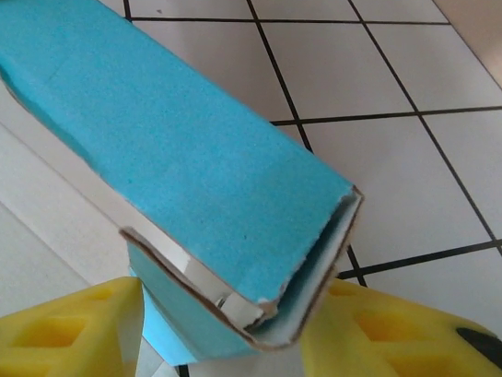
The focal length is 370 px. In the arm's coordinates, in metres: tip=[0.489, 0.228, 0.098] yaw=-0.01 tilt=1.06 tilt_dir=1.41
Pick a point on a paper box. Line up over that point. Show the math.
Paper box: pixel (239, 219)
Where the gripper would land: (217, 294)
Gap right in the picture ≈ -0.009 m (as if seen from straight overhead; perspective puts the point's pixel right of the landing spot)
Gap up in the picture ≈ 0.000 m
Picture right, in the arm's axes = (cos(yaw), sin(yaw)) = (cos(-0.01), sin(-0.01)) = (1.000, -0.010)
Picture up, in the arm's axes = (-sin(yaw), cos(yaw)) = (0.010, 1.000)
Move = gap right × picture right + gap up × picture up = -0.009 × (1.000, -0.010) + 0.000 × (0.010, 1.000) = (-0.009, 0.000) m
Goal = tip + move = (0.489, 0.228) + (-0.009, 0.000) = (0.480, 0.228) m
Distance to move = √((-0.009)² + 0.000²) = 0.009 m
Lined up to begin with (within 0.02 m)? 0.009 < 0.02, so yes
